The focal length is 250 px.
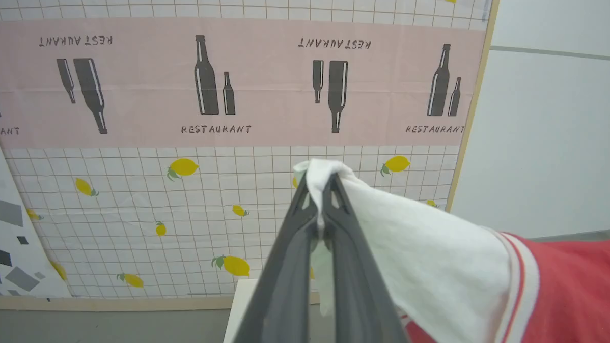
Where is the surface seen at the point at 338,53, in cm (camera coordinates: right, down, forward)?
(7.2, -25.7, 53.1)

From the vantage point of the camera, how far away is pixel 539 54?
28.08 inches

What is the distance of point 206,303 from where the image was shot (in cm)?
80.8

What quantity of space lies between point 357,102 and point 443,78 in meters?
0.211

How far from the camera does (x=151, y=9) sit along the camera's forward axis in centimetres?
47.5

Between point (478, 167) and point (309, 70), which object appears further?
point (478, 167)

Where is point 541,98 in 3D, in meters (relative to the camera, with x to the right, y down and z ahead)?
(0.777, -0.240, 0.771)

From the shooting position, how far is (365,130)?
1.987ft

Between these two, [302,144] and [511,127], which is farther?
[511,127]

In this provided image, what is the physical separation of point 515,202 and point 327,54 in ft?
3.077

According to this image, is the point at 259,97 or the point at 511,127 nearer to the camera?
the point at 259,97

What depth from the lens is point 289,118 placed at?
1.914 ft

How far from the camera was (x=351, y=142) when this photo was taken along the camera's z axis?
617mm

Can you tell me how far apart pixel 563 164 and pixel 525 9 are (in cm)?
59.7

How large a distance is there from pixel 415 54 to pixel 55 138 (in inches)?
33.49

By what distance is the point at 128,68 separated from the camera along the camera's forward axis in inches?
20.32

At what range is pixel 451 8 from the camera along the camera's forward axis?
1.663 ft

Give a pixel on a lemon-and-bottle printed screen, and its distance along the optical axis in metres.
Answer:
(229, 87), 0.547 metres
